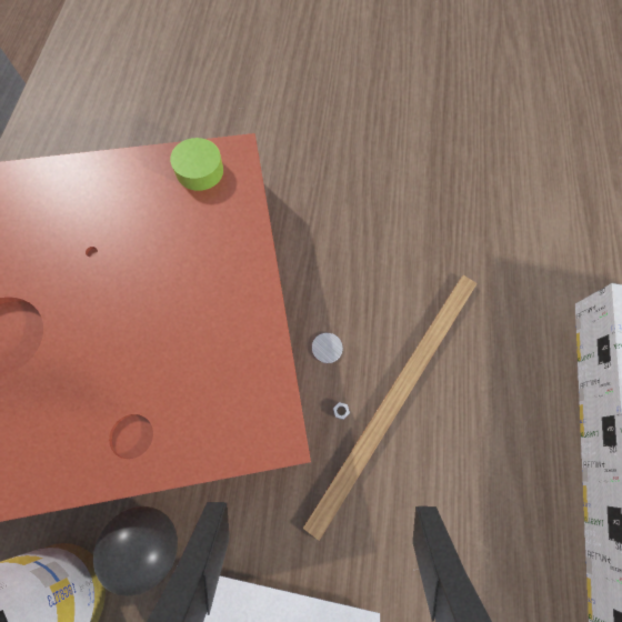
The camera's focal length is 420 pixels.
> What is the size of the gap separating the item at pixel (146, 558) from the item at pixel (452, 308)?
72 mm
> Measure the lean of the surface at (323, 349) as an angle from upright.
90°
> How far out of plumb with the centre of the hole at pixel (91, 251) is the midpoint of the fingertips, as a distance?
195 mm
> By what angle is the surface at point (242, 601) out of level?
38°
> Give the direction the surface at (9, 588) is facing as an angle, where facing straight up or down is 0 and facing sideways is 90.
90°
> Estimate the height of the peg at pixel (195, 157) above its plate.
13 mm
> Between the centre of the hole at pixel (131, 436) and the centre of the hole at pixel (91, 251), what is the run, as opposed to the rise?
115 mm
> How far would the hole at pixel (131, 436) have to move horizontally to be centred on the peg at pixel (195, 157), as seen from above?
171 mm
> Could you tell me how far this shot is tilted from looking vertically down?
20°
